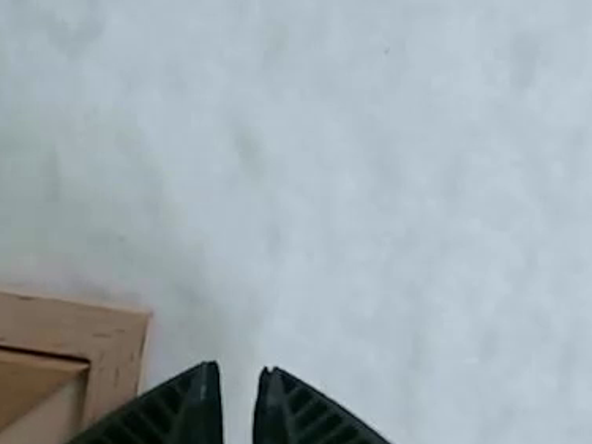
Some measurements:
[request] From where this photo was taken, how far away is pixel (321, 101)? Round it. Answer in a sentence.
[reply] Pixel (321, 101) is at a depth of 14 centimetres.
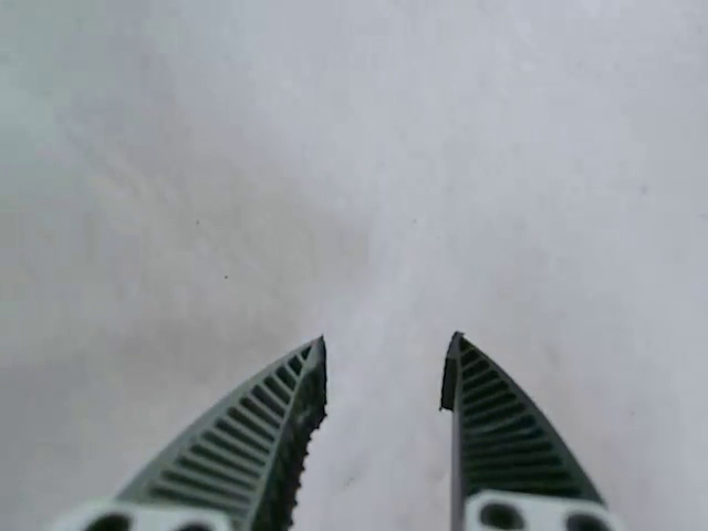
[request] From where this photo was taken, how far away is pixel (331, 65)? Round it. Answer in a sentence.
[reply] Pixel (331, 65) is at a depth of 18 centimetres.
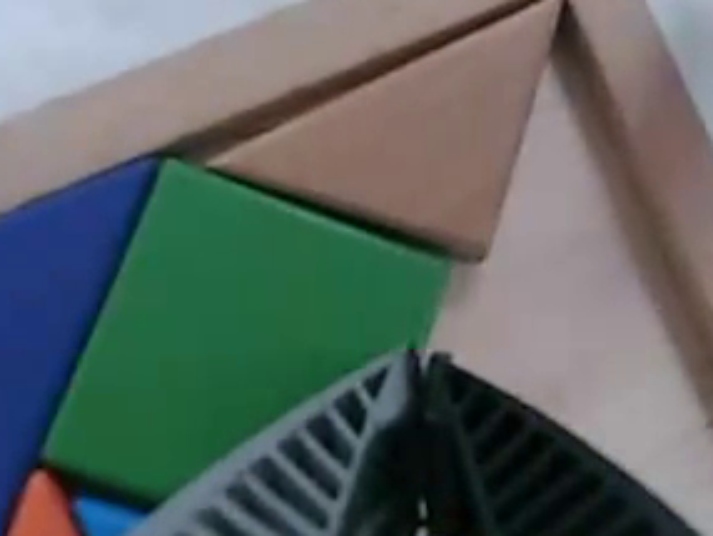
[request] From where this photo was taken, how far away is pixel (325, 469)? Round it. Answer in a sentence.
[reply] Pixel (325, 469) is at a depth of 11 centimetres.
